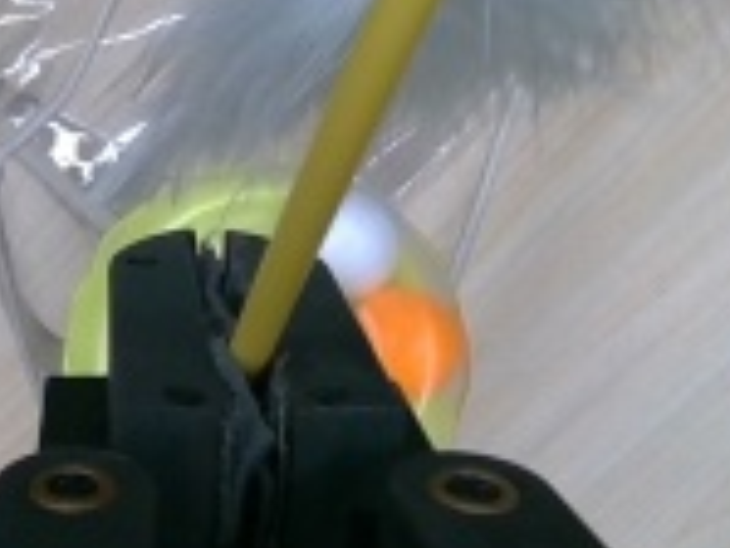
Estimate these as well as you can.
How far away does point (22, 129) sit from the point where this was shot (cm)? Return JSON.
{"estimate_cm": 46.5}
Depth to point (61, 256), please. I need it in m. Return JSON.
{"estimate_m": 0.472}
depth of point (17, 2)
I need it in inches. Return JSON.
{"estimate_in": 18.5}
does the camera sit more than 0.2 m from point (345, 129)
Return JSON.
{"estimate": false}
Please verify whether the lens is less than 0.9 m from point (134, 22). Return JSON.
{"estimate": true}
